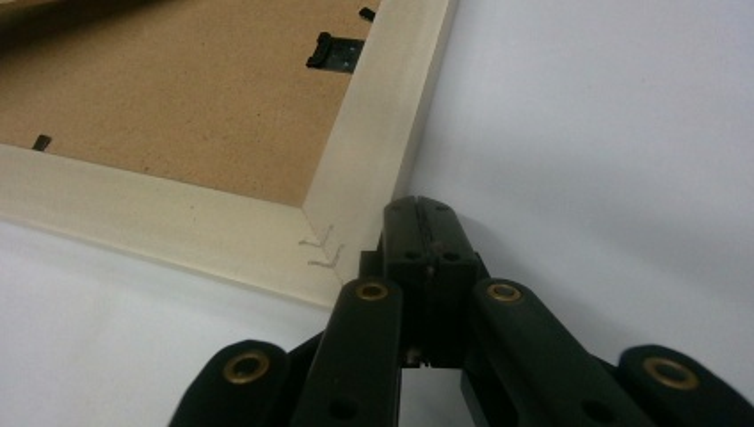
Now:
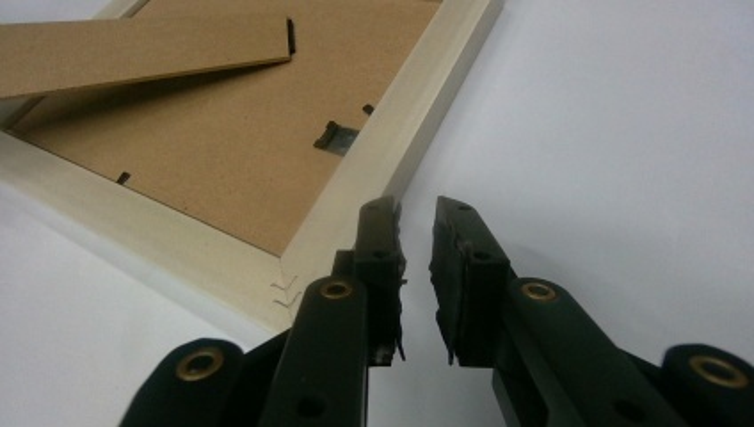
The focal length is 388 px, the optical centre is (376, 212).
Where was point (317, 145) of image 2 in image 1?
moved
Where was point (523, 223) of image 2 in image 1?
[644, 303]
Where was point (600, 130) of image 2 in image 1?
[750, 163]
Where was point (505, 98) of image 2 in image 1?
[606, 102]
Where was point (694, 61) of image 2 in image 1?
out of view
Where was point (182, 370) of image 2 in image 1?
on the gripper
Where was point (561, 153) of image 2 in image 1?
[693, 196]
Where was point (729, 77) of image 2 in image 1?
out of view
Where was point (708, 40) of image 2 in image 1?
out of view
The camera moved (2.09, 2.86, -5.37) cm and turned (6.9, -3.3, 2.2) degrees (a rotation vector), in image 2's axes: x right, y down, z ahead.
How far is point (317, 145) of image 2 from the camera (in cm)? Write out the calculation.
Match in image 1: it moved, so can't triangulate
Depth by eye ≈ 16.3 cm
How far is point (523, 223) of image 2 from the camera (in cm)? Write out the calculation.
Match in image 1: (644, 303)
Lens distortion: small
Without the rotation = (644, 303) rotated by (-6.9, 3.3, -2.2) degrees = (694, 347)
Disparity in x = 694 - 523 = 171 px
Pixels from centre = 694 - 376 = 318 px
Depth = (focal length × move right - pixels from centre × move ahead) / disparity = (388 × 2.09 - 318 × (-5.37)) / 171 = (810.92 - (-1707.66)) / 171 = 2518.58 / 171 = 14.7 cm
